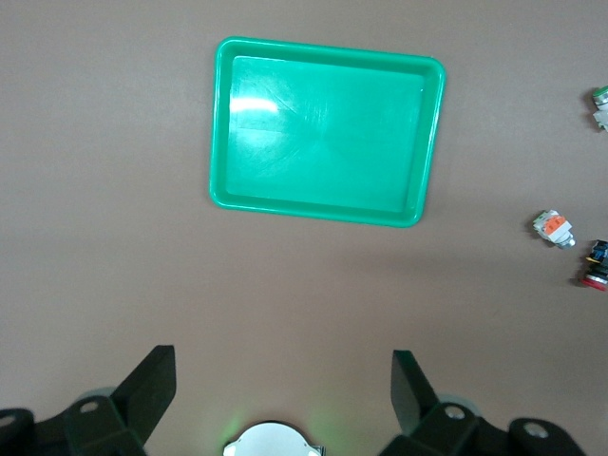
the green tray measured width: 333 millimeters
